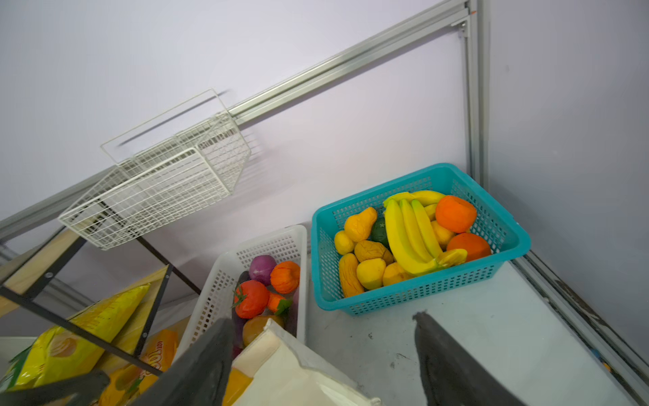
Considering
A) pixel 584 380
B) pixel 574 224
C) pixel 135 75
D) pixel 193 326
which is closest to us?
pixel 584 380

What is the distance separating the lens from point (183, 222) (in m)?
0.591

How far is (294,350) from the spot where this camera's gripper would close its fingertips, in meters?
0.182

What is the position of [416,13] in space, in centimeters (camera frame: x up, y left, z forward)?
(28.1, -15.9, 37.4)

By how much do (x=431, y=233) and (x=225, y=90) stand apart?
1.545 ft

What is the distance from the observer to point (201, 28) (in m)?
0.371

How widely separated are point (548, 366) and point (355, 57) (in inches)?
20.14

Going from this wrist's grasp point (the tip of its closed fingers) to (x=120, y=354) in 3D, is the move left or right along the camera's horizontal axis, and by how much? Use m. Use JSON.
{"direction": "left", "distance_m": 0.317}

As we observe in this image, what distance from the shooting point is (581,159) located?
0.298 meters

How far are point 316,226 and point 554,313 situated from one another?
430mm

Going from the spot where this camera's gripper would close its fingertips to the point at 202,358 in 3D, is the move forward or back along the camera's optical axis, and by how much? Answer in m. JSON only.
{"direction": "back", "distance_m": 0.022}

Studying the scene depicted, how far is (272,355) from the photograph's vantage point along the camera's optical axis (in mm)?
253

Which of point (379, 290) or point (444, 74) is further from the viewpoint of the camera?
point (444, 74)

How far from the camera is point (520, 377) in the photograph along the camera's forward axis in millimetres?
311

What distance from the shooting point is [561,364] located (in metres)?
0.305

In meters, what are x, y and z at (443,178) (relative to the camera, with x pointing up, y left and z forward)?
(0.040, -0.287, 0.530)

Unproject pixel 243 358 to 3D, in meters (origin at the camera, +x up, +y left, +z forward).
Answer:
(-0.168, 0.085, 0.252)

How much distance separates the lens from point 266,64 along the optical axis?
1.318 ft

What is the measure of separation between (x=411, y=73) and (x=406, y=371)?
0.486m

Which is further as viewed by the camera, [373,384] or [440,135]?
[440,135]

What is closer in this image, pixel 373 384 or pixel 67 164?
pixel 373 384

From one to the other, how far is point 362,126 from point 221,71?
285 mm

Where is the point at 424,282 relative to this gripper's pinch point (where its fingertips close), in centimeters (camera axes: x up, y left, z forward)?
(-7.3, -16.1, 25.5)

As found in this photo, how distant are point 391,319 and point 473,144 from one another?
38.2cm

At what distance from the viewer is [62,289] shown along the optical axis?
2.235 feet

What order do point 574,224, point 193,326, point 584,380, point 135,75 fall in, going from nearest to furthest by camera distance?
1. point 584,380
2. point 574,224
3. point 135,75
4. point 193,326

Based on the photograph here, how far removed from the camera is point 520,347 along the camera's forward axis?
0.333 m
